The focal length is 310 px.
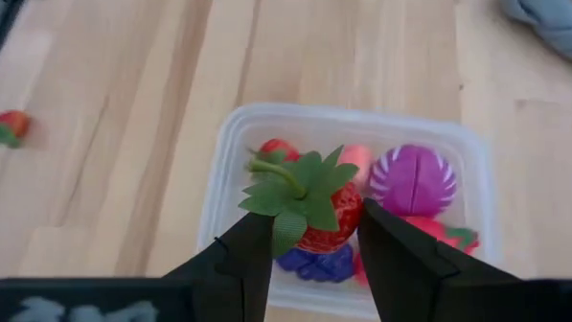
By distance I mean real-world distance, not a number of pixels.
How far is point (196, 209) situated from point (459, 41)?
27.7cm

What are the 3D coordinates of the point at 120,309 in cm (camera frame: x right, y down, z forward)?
(-1.9, 1.7, 3.5)

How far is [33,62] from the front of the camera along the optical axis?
0.281 metres

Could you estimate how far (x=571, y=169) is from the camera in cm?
24.7

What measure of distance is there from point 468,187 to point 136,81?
0.274 m

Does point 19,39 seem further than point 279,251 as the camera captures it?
Yes

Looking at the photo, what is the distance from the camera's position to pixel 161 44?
0.938ft

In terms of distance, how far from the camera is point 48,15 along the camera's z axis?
0.297 m

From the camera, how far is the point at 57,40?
28.8 centimetres

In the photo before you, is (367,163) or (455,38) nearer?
(367,163)

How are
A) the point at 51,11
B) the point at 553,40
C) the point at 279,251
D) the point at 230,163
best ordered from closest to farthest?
the point at 279,251, the point at 230,163, the point at 553,40, the point at 51,11

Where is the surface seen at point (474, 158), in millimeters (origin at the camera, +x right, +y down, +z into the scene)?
(120, -1, 196)

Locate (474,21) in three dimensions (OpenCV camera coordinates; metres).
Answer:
(0.180, -0.133, 0.293)

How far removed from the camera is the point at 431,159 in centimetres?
20.1

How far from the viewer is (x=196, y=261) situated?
64 mm

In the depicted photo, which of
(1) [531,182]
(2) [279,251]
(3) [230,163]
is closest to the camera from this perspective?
(2) [279,251]

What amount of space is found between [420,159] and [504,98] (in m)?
0.132

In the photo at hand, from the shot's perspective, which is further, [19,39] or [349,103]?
[19,39]

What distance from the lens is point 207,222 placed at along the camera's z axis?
183 millimetres

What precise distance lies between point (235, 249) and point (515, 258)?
244 millimetres

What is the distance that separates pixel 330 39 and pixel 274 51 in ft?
0.174

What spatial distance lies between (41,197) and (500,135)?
0.375 m

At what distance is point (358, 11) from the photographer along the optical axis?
0.297m
